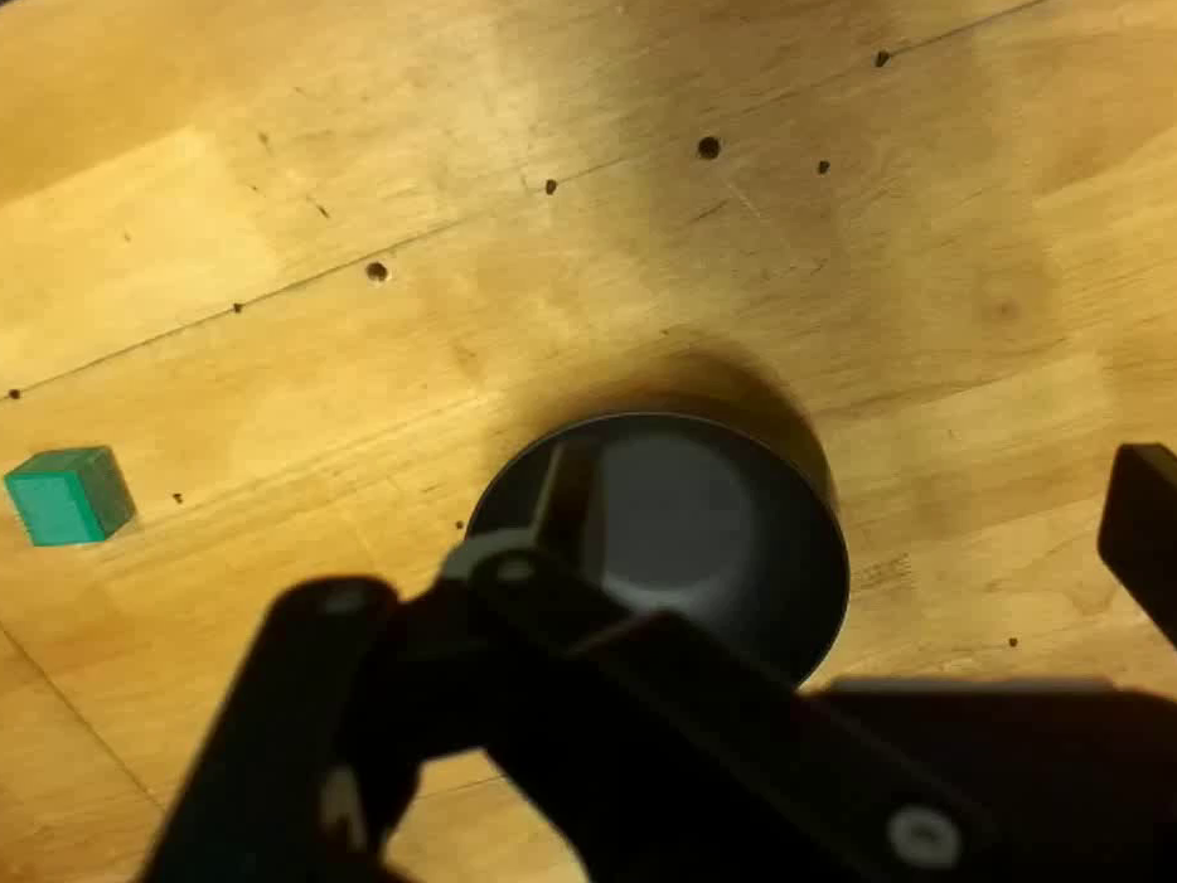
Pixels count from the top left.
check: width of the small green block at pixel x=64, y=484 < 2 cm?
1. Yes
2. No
2. No
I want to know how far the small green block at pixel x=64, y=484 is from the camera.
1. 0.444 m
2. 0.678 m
1. 0.444 m
